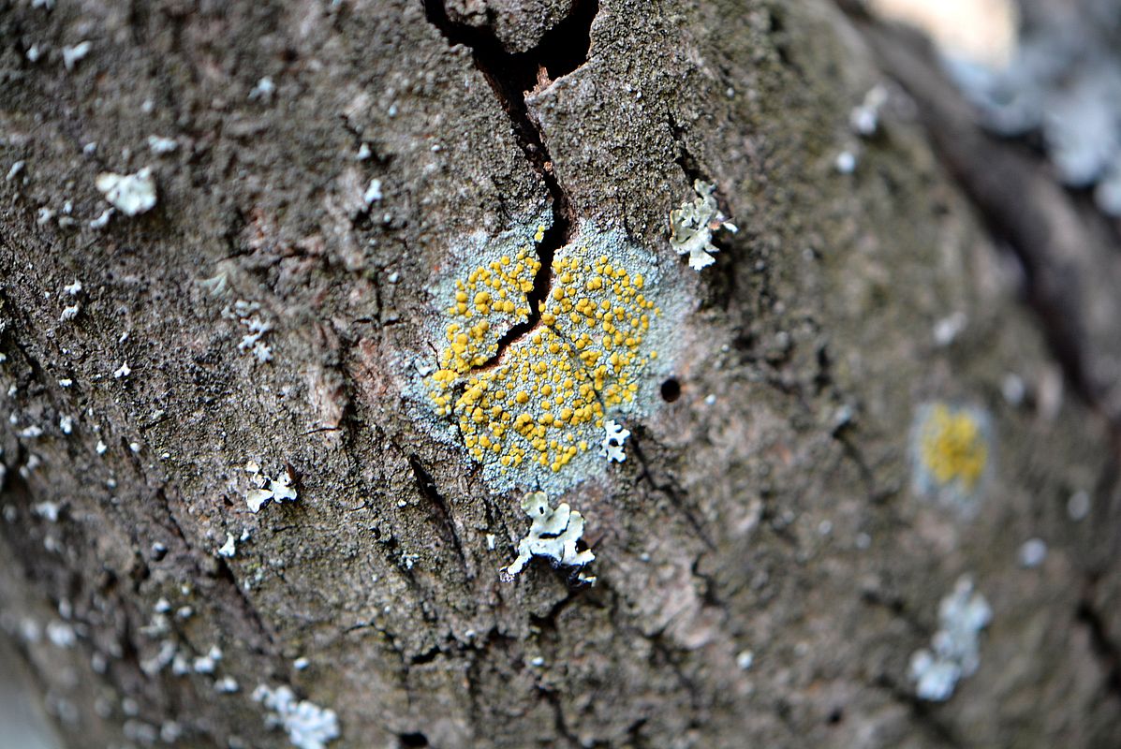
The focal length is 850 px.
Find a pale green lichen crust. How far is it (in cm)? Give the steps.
Location: (548, 359)
Edges: (477, 460), (626, 240)
Apparent span = √((626 − 477)² + (460 − 240)²) = 266 px
Physical span ≈ 1.5 cm
Depth = focal length × physical span / apparent span = 850 × 1.5 / 266 = 4.8 cm
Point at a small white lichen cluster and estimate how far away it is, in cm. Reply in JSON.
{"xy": [951, 644], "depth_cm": 6.4}
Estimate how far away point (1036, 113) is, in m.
0.08
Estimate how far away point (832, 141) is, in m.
0.06
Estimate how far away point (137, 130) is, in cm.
4.3
